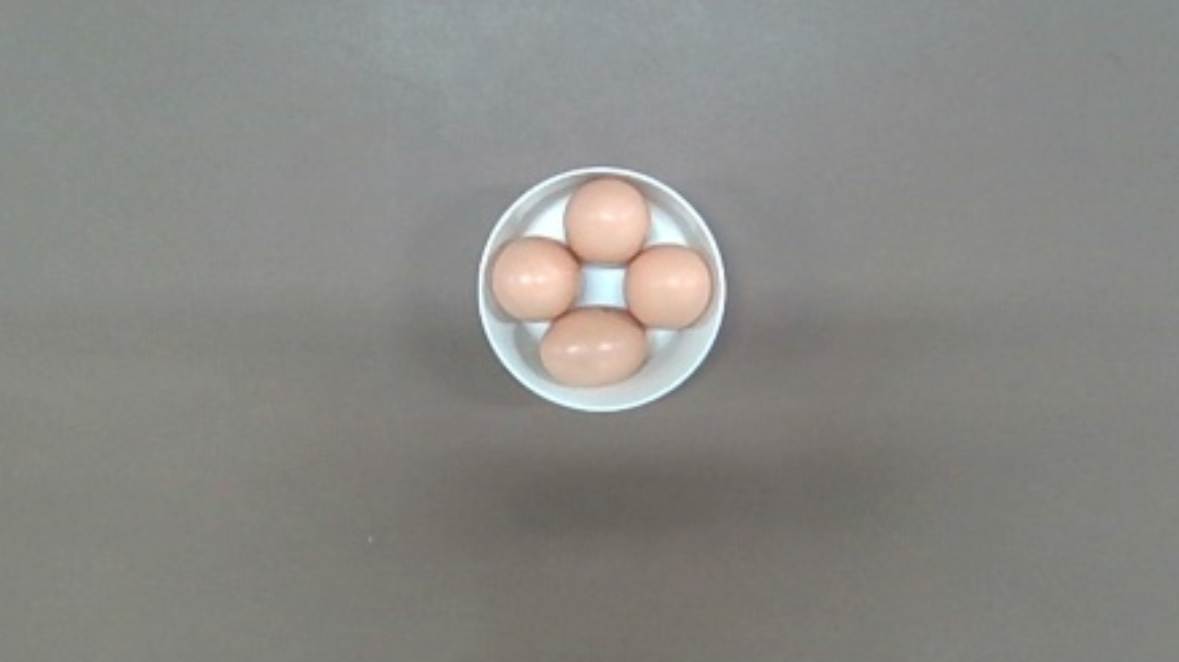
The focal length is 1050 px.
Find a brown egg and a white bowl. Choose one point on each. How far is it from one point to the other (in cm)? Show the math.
Brown egg: pixel (596, 348), depth: about 51.2 cm
White bowl: pixel (537, 216), depth: about 53.1 cm
Gap in the image plane: about 7.3 cm
Depth gap = 53.1 - 51.2 = 1.9 cm
Straight-line distance = sqrt(gap in the image plane^2 + depth gap^2) = sqrt(7.3^2 + 1.9^2) = 7.5 cm
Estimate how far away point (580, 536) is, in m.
0.579
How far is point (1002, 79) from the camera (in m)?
0.523
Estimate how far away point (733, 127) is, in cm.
53.2
